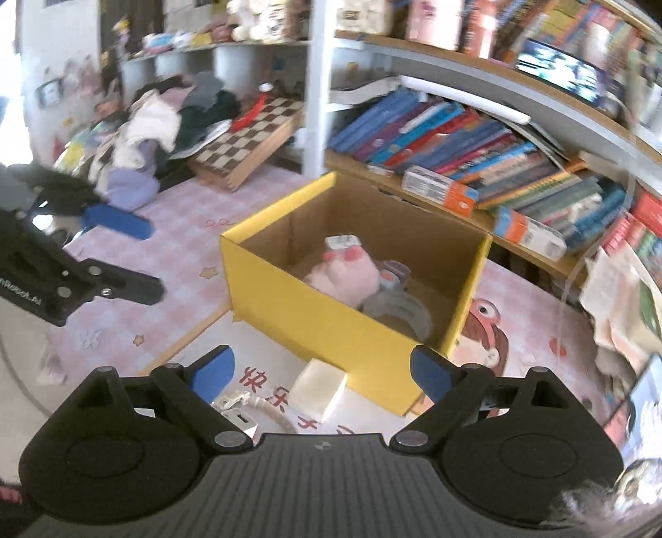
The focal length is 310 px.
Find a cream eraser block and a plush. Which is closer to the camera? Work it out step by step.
Cream eraser block: at (318, 389), depth ≈ 27.9 cm
Plush: at (348, 275), depth ≈ 33.4 cm
Depths: 27.9 < 33.4
Answer: cream eraser block
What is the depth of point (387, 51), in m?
0.515
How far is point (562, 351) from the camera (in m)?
0.352
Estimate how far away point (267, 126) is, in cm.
61.1
